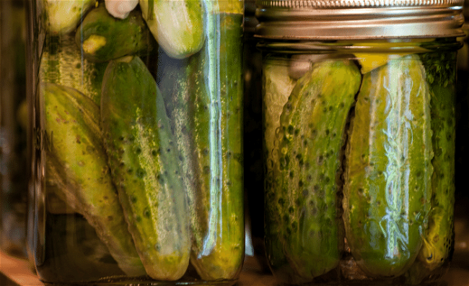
Q1. Camera-to-pale green pickle located at (388, 167) range, in cm? Roughly is fine.
A1. 35

Q2. Camera-to-surface at (442, 184) range, in cm? Roughly is fine.
A2. 37

Q3. What depth would a depth sensor at the camera report for the pickling cucumber located at (211, 146), in cm? Roughly is fine.
A3. 36

